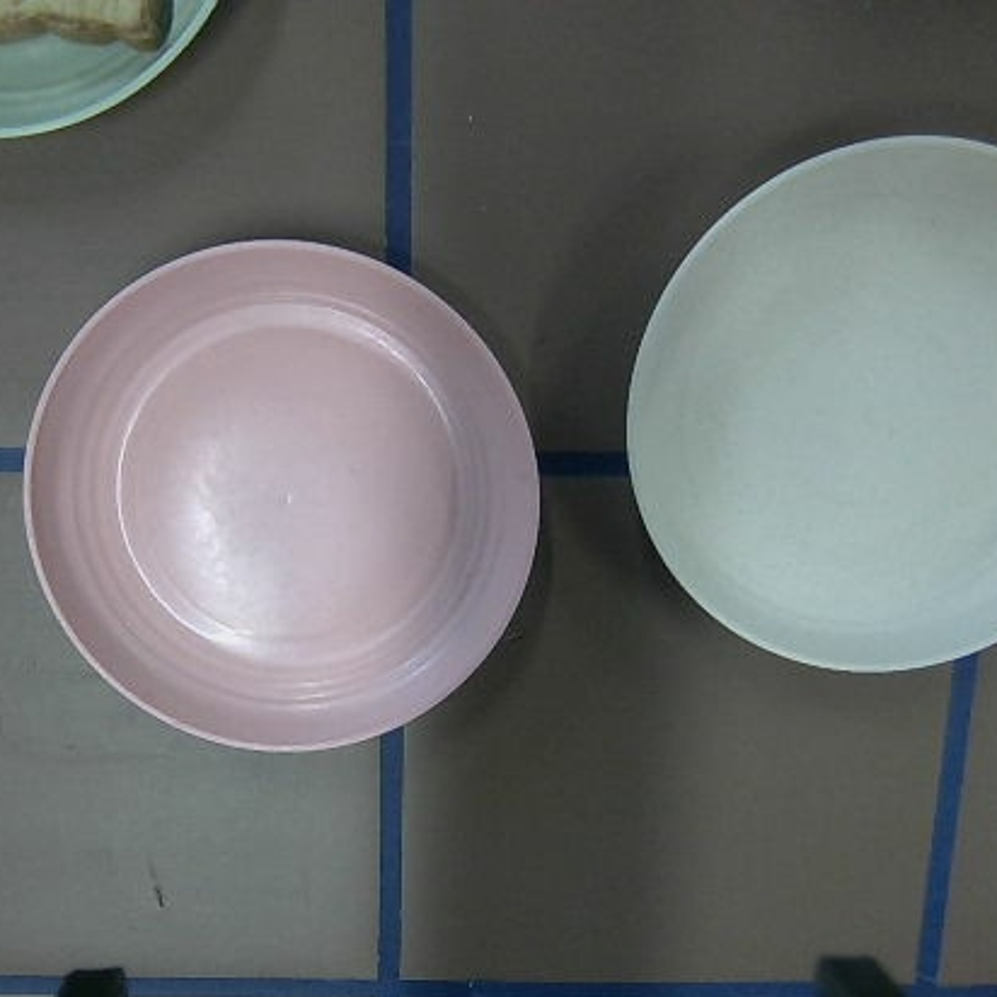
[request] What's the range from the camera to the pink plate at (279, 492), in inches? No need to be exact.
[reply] Maybe 18 in.
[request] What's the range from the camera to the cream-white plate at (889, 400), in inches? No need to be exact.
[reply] Maybe 17 in.
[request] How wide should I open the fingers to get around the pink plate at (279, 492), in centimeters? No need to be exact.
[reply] Looks like 20 cm.
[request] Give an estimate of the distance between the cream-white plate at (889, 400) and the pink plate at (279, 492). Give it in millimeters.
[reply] Looks like 244 mm.
